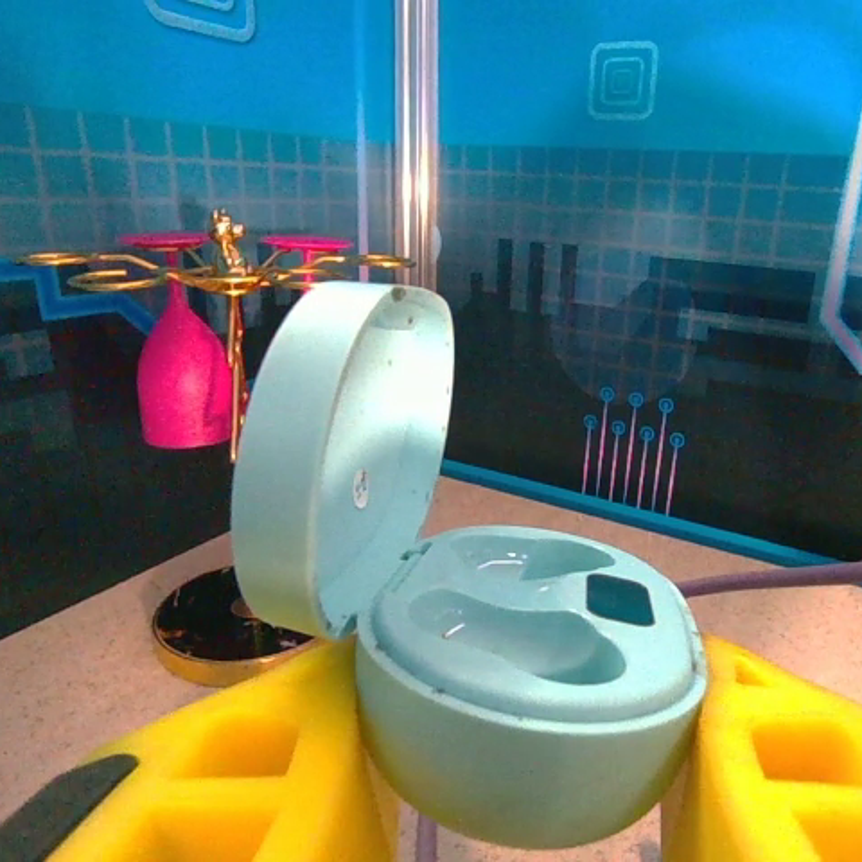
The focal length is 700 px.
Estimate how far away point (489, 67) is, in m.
0.80
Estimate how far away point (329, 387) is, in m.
0.06
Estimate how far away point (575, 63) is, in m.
0.75
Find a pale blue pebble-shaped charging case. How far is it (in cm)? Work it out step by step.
Pixel: (501, 699)
Endpoints: (266, 356), (638, 815)
Size in pixels = sqrt((638 - 266)^2 + (815 - 356)^2) = 591 px
Real size: about 5.9 cm
Depth = focal length * real size / size in pixels = 700 * 5.9 / 591 = 7.0 cm
